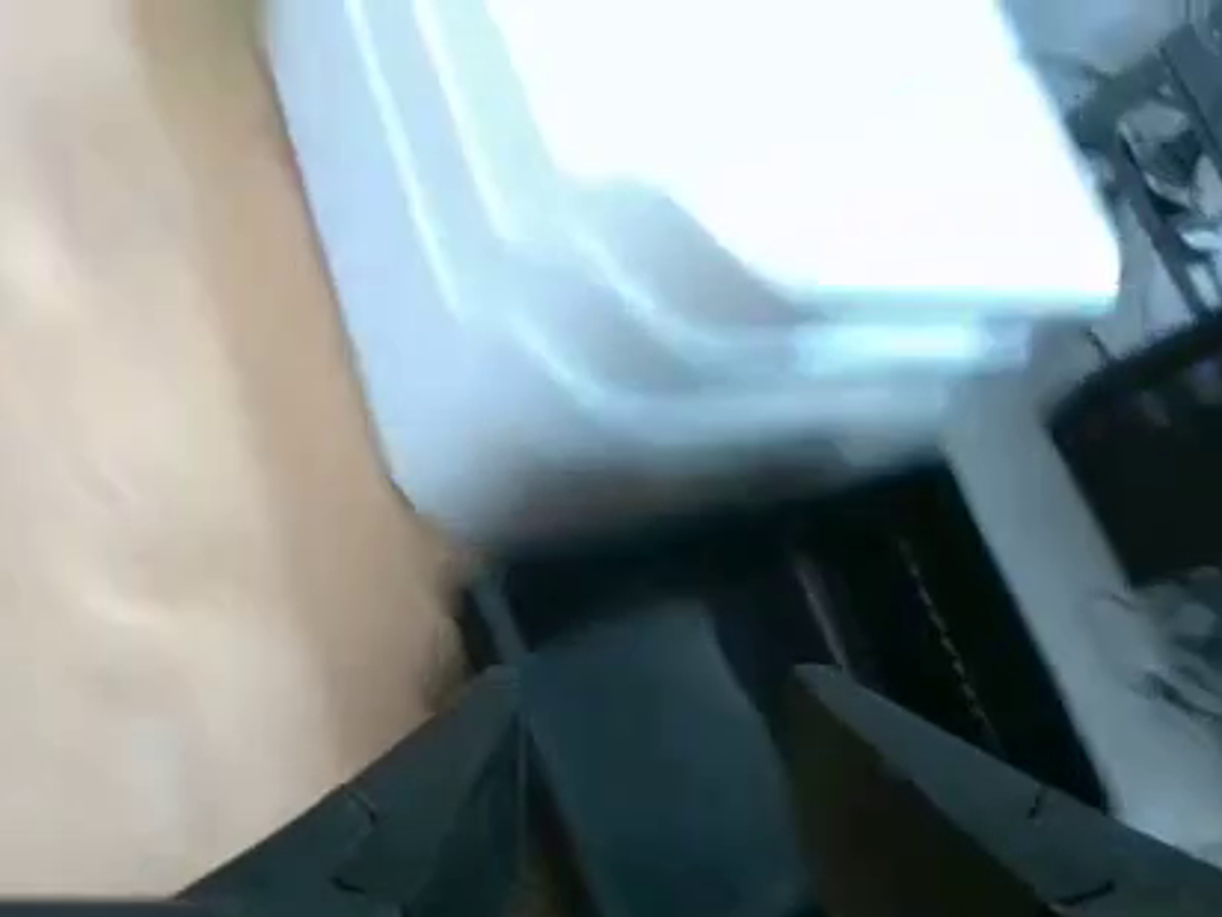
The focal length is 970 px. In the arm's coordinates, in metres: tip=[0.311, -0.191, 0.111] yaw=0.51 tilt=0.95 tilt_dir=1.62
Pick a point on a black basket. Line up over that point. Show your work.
Black basket: at (645, 728)
Going straight down, the gripper lands at: (320, 841)
Offset right in the picture ≈ 0.071 m
Offset up in the picture ≈ 0.030 m
Picture right, in the arm's axes = (cos(yaw), sin(yaw)) = (cos(0.51), sin(0.51)) = (0.873, 0.488)
Picture up, in the arm's axes = (-sin(yaw), cos(yaw)) = (-0.488, 0.873)
Move = offset right * picture right + offset up * picture up = 0.071 * (0.873, 0.488) + 0.030 * (-0.488, 0.873) = (0.047, 0.061) m
Target = tip + move = (0.311, -0.191) + (0.047, 0.061) = (0.358, -0.130) m
Length of the move = sqrt(0.047^2 + 0.061^2) = 0.077 m
Lined up before the move (within 0.02 m)? 0.077 >= 0.02, so no
